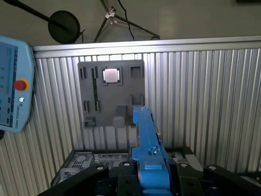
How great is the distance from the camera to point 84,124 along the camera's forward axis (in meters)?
0.502

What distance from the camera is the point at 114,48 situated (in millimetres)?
499

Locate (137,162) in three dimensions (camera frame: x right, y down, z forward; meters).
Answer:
(0.005, 0.050, 0.129)

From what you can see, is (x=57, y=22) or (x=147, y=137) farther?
(x=57, y=22)

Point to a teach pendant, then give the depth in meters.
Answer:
[12,85], 0.471 meters

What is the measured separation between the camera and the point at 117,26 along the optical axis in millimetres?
1193

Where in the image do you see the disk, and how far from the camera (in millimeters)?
(146, 135), 169 millimeters

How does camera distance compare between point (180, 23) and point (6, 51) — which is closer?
point (6, 51)

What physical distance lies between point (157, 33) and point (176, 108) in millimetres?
882

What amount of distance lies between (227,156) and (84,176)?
25.39 inches

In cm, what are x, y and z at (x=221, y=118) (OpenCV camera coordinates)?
(31.5, 6.2, 55.4)

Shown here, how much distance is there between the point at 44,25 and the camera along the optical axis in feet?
4.015

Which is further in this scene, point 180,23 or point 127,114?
point 180,23

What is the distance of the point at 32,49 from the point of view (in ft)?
1.534

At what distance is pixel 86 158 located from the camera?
52.7 centimetres

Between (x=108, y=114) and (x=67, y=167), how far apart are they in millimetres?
195

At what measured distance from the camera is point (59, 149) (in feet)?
1.838

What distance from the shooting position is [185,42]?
1.642 feet

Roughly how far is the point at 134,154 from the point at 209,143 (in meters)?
0.533
